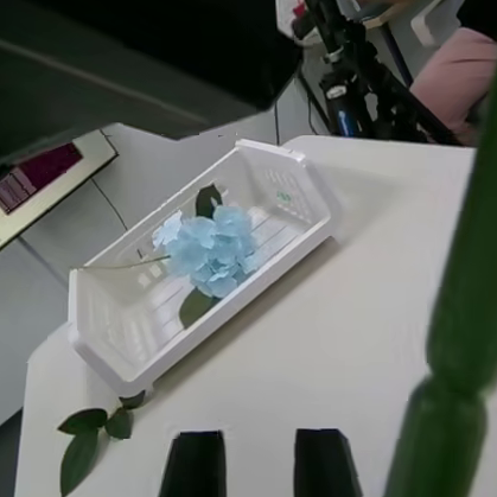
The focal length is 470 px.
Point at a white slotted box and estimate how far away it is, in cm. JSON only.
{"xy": [131, 331], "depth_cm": 70.4}
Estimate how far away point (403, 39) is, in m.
1.67
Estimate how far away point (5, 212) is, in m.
1.91
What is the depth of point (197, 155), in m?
2.41
